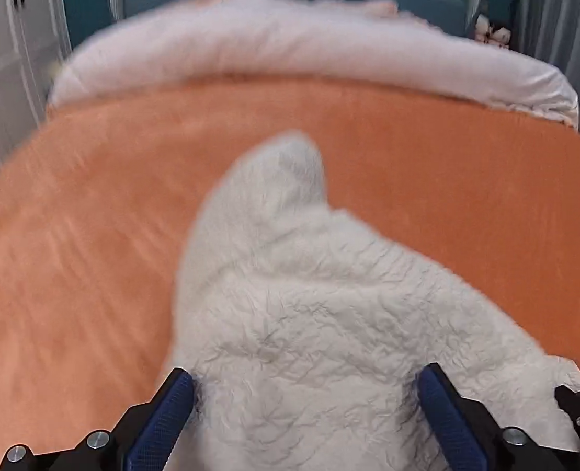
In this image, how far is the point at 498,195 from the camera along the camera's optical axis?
37.3 centimetres

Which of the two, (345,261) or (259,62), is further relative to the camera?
(259,62)

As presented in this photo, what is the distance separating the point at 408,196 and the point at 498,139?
0.352m

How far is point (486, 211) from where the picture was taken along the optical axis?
0.344m

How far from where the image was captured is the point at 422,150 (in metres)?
0.452

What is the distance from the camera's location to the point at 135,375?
20.6 centimetres

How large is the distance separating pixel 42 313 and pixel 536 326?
0.477 metres

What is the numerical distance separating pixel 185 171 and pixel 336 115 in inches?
11.11

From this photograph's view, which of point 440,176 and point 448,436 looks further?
point 440,176

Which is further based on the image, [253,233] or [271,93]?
[271,93]

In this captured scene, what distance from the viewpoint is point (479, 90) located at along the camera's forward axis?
2.189ft

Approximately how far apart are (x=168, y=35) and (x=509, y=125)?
0.851 meters

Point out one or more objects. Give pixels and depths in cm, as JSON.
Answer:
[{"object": "pale pink duvet", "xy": [305, 61], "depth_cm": 68.3}, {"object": "cream crinkled garment", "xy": [305, 334], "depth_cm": 12.4}, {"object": "orange bedspread", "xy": [43, 275], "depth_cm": 28.3}]

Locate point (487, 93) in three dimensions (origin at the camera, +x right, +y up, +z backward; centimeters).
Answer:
(50.4, 39.6, -67.3)

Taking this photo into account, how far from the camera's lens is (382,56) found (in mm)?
644

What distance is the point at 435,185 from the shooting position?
37.9 centimetres

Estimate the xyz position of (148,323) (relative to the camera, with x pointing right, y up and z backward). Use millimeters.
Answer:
(-117, -69, -240)

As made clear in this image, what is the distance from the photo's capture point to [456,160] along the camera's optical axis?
43.6cm
